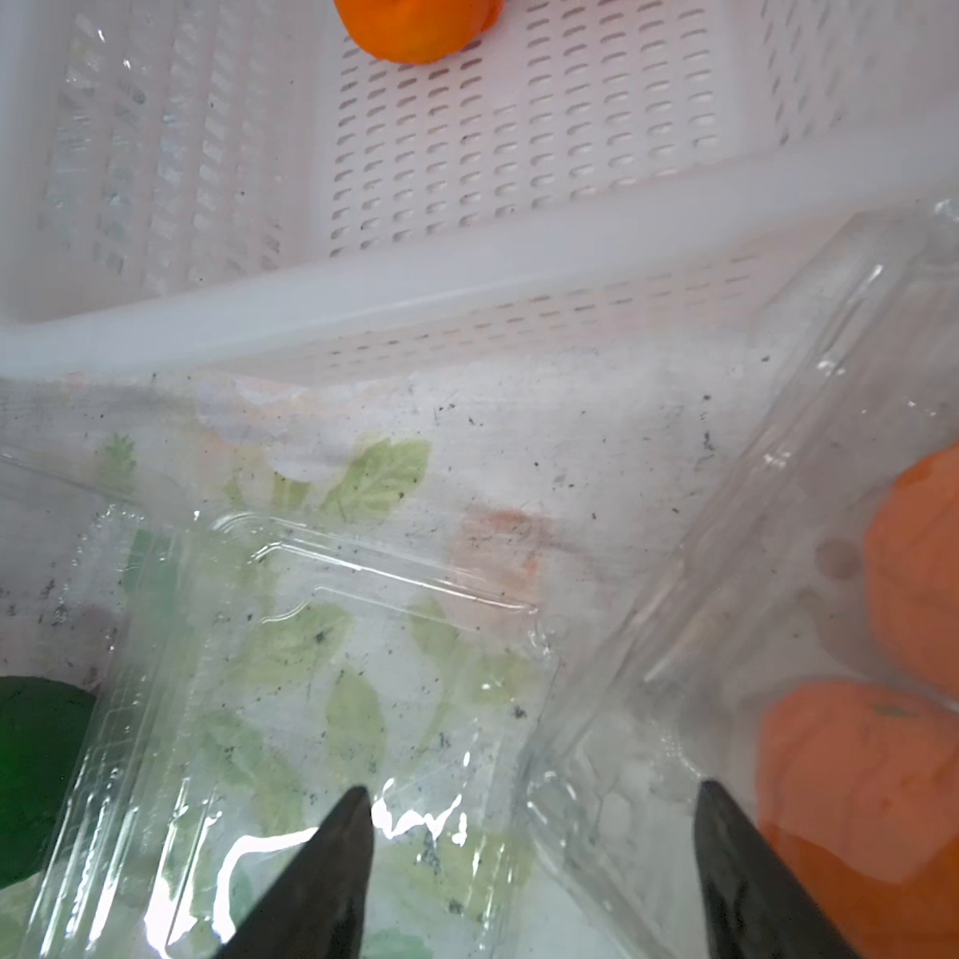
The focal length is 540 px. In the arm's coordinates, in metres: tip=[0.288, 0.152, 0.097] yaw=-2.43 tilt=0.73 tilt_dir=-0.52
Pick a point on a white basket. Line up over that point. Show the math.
White basket: at (232, 194)
Spot straight below the gripper: (607, 724)
Error right in the image ≈ -0.141 m
Error up in the image ≈ 0.187 m
Image right, in the arm's axes = (cos(yaw), sin(yaw)) = (cos(-2.43), sin(-2.43)) = (-0.757, -0.653)
Image up, in the arm's axes = (-sin(yaw), cos(yaw)) = (0.653, -0.757)
Move = error right × image right + error up × image up = -0.141 × (-0.757, -0.653) + 0.187 × (0.653, -0.757) = (0.229, -0.049) m
Target = tip + move = (0.288, 0.152) + (0.229, -0.049) = (0.517, 0.103) m
Length of the move = √(0.229² + (-0.049)²) = 0.234 m
Lined up already (within 0.02 m)? 0.234 ≥ 0.02, so no
